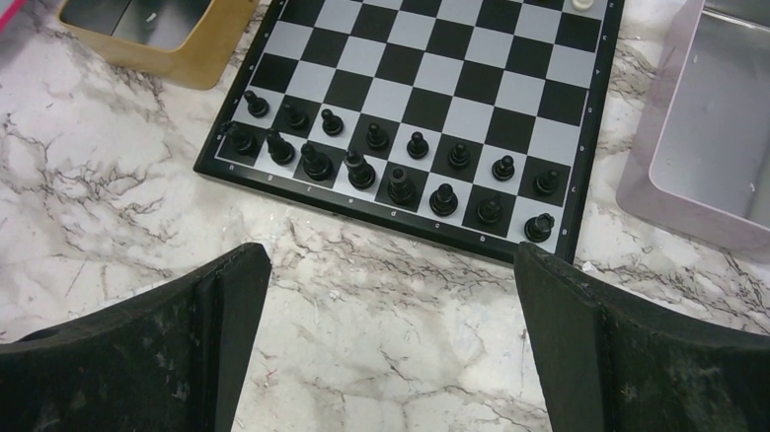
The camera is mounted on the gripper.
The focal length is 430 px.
Distance from the fingertips to the chessboard at <409, 118>: 18.9 cm.
